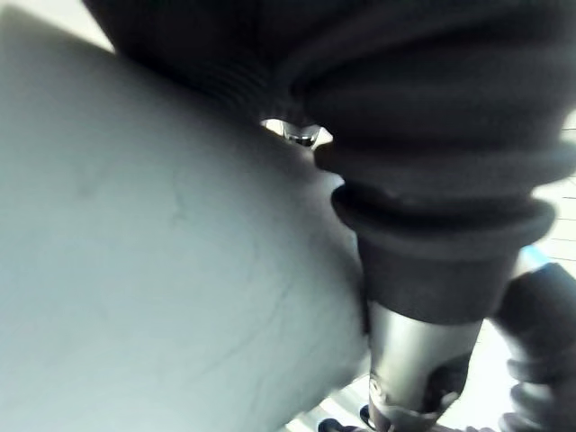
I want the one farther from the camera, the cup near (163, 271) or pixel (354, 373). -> pixel (354, 373)
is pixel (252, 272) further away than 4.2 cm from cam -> yep
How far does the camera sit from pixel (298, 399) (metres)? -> 0.078 m
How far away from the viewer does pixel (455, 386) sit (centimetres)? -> 7.8 cm
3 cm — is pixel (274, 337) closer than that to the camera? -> nope
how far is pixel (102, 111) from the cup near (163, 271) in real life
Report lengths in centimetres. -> 3.3 cm
